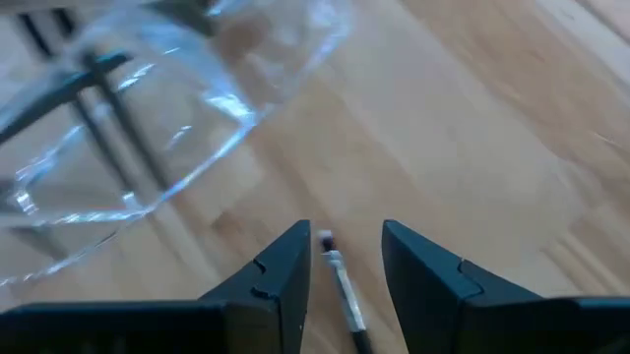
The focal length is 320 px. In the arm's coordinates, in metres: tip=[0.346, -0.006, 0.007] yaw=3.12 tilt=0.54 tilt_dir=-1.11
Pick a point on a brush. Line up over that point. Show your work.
Brush: at (333, 256)
Spot straight below the gripper: (359, 229)
Offset right in the picture: about -0.011 m
Offset up in the picture: about -0.010 m
Picture right, in the arm's axes = (cos(yaw), sin(yaw)) = (cos(3.12), sin(3.12)) = (-1.000, 0.022)
Picture up, in the arm's axes = (-sin(yaw), cos(yaw)) = (-0.022, -1.000)
Move = offset right * picture right + offset up * picture up = -0.011 * (-1.000, 0.022) + (-0.010) * (-0.022, -1.000) = (0.011, 0.010) m
Goal = tip + move = (0.346, -0.006) + (0.011, 0.010) = (0.357, 0.004) m
Distance to move = sqrt(0.011^2 + 0.010^2) = 0.015 m
Lined up already (within 0.02 m)? 0.015 < 0.02, so yes
